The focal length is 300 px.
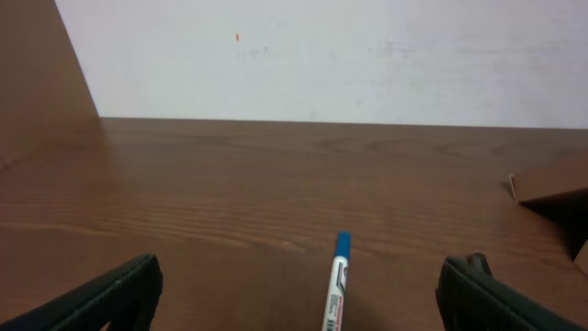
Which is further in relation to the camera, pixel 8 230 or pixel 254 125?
pixel 254 125

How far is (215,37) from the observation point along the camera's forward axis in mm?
583

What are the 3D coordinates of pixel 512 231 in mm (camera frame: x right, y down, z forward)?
(250, 75, 341)

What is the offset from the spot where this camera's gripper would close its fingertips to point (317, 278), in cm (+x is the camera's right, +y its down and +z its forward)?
(2.2, 7.7, 20.1)

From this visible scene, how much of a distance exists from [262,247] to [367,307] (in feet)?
0.421

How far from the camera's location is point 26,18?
541 millimetres

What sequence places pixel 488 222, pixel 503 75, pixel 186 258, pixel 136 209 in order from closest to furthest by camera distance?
pixel 186 258 < pixel 488 222 < pixel 136 209 < pixel 503 75

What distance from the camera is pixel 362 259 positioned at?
315mm

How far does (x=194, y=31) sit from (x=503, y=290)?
64.1 cm

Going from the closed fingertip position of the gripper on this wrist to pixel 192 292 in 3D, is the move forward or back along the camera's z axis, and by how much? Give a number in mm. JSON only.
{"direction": "forward", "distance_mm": 192}

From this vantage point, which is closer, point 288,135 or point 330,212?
point 330,212

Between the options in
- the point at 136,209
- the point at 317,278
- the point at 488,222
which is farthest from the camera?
the point at 136,209

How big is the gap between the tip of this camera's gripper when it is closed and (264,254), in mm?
242

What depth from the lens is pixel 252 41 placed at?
57.6 centimetres

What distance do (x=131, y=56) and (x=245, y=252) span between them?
21.04 inches

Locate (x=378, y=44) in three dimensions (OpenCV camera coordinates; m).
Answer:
(0.151, -0.222, 0.543)

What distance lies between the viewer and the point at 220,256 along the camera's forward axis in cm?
32.7

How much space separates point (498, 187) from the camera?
416 mm

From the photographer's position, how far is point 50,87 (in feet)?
1.934

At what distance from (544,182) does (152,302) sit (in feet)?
1.406

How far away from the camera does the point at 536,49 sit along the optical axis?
0.507 meters

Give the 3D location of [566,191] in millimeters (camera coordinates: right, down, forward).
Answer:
(293, 28, 320)

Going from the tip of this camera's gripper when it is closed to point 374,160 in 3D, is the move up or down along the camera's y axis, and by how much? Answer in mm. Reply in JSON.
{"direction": "up", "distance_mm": 43}

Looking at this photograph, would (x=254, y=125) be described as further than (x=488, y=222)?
Yes

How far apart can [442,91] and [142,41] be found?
23.97 inches

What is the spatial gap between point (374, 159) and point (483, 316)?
17.14 inches

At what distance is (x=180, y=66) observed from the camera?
627 millimetres
